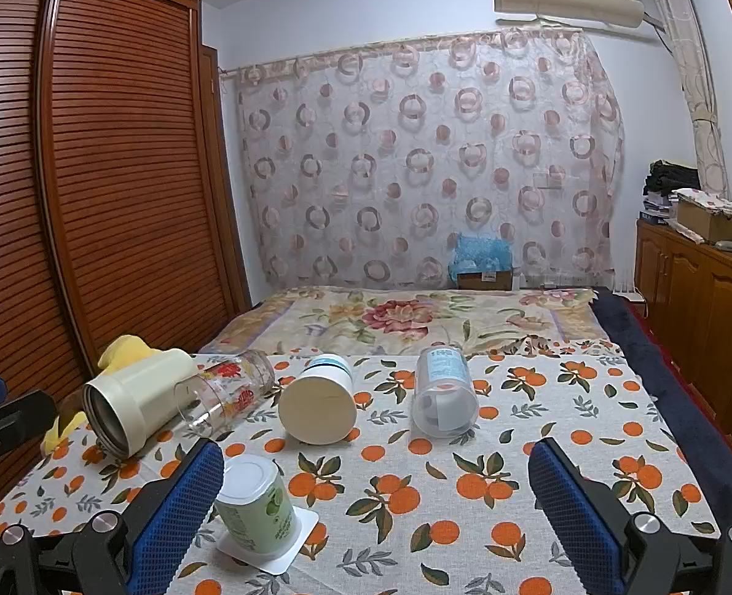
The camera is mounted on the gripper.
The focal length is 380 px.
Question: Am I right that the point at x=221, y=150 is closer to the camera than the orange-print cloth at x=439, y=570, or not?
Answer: no

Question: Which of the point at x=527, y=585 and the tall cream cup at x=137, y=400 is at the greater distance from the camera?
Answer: the tall cream cup at x=137, y=400

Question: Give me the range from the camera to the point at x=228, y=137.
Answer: 222.7 cm

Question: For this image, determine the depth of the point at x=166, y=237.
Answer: 115.9 cm

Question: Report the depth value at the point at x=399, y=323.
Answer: 130.9 cm

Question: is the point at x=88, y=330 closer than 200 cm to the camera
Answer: yes

